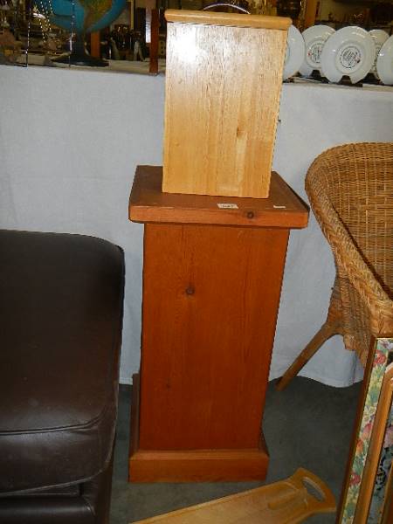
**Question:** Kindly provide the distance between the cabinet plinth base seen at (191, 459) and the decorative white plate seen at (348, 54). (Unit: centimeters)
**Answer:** 124.0 centimeters

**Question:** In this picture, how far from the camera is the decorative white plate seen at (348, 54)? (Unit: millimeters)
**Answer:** 2190 millimeters

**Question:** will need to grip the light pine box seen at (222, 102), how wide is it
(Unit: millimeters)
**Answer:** 265 millimeters

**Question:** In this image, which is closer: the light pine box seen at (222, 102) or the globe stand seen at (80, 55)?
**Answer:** the light pine box

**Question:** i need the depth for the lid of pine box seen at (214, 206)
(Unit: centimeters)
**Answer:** 178.9 centimeters

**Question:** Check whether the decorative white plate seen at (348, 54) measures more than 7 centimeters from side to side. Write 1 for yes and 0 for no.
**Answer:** 1

